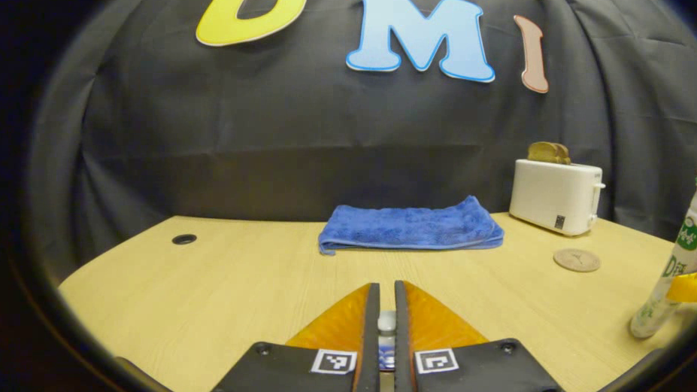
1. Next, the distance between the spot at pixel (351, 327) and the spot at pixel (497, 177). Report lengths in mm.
583 mm
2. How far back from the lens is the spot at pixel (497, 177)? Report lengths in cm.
52.3 cm
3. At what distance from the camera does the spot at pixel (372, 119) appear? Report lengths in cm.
47.3 cm
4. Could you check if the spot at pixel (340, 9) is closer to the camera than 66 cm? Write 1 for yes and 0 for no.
1
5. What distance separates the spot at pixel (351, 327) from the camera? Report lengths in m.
0.092 m
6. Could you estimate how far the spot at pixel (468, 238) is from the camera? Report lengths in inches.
15.3 in
